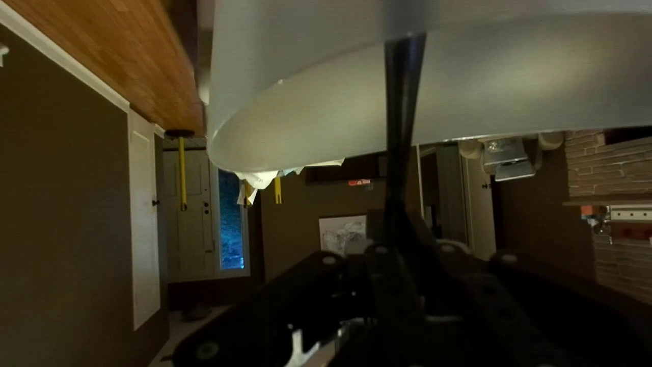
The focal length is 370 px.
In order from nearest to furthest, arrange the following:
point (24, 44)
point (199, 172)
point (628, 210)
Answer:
1. point (24, 44)
2. point (628, 210)
3. point (199, 172)

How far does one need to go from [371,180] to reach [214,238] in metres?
2.283

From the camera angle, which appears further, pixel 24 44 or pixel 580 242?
pixel 580 242

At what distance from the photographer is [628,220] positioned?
10.972ft

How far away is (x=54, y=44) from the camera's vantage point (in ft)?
7.544

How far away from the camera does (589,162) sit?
3.674m

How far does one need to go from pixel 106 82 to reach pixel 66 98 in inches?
20.19

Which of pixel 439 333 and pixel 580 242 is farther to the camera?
pixel 580 242

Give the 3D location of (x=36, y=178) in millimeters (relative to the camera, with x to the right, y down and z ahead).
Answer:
(-1651, -38, 2124)

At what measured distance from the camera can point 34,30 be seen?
212.3cm

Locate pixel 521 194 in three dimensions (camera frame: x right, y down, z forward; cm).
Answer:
(236.3, 11.0, 455.7)

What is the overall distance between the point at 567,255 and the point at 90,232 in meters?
4.498

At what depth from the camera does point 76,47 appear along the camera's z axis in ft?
7.703

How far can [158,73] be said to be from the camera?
283.7 centimetres

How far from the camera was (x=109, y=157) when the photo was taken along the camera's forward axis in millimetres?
3028

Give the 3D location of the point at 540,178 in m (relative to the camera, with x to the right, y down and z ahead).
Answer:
(2.440, -0.083, 4.289)

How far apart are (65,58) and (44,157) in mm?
702

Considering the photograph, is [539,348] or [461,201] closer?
[539,348]

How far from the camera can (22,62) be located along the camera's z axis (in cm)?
204.6

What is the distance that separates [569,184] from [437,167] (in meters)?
2.060

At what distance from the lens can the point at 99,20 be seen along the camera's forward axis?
2.088 metres

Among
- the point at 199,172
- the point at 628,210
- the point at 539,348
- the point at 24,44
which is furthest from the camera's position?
the point at 199,172

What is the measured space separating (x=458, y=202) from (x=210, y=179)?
11.492 feet
